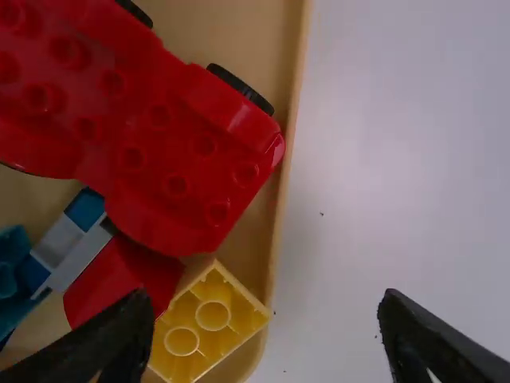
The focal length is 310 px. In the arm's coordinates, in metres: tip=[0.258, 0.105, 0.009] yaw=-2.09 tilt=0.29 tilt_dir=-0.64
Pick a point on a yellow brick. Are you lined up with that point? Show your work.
Yellow brick: at (209, 320)
Spot straight below the gripper: (260, 260)
Error right in the image ≈ -0.020 m
Error up in the image ≈ -0.016 m
Image right, in the arm's axes = (cos(yaw), sin(yaw)) = (cos(-2.09), sin(-2.09)) = (-0.496, -0.868)
Image up, in the arm's axes = (-sin(yaw), cos(yaw)) = (0.868, -0.496)
Move = error right × image right + error up × image up = -0.020 × (-0.496, -0.868) + (-0.016) × (0.868, -0.496) = (-0.004, 0.025) m
Target = tip + move = (0.258, 0.105) + (-0.004, 0.025) = (0.254, 0.130) m
Distance to move = √((-0.004)² + 0.025²) = 0.025 m
Lined up (within 0.02 m)? 0.025 ≥ 0.02, so no
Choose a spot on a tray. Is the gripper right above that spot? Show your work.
Tray: at (288, 147)
Spot straight below the gripper: (260, 260)
Error right in the image ≈ 0.011 m
Error up in the image ≈ 0.048 m
Image right, in the arm's axes = (cos(yaw), sin(yaw)) = (cos(-2.09), sin(-2.09)) = (-0.496, -0.868)
Image up, in the arm's axes = (-sin(yaw), cos(yaw)) = (0.868, -0.496)
Move = error right × image right + error up × image up = 0.011 × (-0.496, -0.868) + 0.048 × (0.868, -0.496) = (0.036, -0.033) m
Target = tip + move = (0.258, 0.105) + (0.036, -0.033) = (0.294, 0.072) m
Distance to move = √(0.036² + (-0.033)²) = 0.049 m
Lined up (within 0.02 m)? 0.049 ≥ 0.02, so no
